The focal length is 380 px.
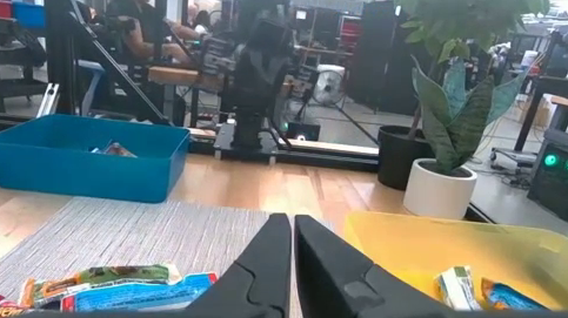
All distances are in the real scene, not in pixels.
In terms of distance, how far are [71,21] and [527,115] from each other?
4030mm

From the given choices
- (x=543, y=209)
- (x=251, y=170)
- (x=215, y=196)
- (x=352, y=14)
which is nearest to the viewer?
(x=215, y=196)

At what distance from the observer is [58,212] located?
45.2 centimetres

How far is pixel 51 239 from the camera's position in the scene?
39.5cm

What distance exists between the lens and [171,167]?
510mm

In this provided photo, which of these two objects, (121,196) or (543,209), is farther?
(543,209)

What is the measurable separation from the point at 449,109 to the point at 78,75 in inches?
26.05

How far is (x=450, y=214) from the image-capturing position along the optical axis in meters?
0.592

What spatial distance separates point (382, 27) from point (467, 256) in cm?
344.6

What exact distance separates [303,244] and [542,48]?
4.239 m

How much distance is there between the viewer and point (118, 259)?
1.245 ft

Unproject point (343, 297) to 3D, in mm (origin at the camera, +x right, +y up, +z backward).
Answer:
(10, -24, -65)

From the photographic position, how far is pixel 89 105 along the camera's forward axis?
756 millimetres

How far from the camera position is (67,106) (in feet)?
2.360

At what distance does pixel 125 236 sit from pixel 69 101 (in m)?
0.426

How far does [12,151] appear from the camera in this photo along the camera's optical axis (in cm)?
47.5

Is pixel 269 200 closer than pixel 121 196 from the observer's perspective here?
No

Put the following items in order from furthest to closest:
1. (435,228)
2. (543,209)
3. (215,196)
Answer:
(543,209), (215,196), (435,228)

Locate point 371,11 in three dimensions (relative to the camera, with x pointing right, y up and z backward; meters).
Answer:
(0.773, 1.328, -3.532)

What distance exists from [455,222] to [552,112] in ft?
12.999

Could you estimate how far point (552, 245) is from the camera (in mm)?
446

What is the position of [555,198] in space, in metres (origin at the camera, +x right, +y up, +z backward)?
(1.977, -0.295, -2.884)

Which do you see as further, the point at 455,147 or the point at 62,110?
the point at 62,110
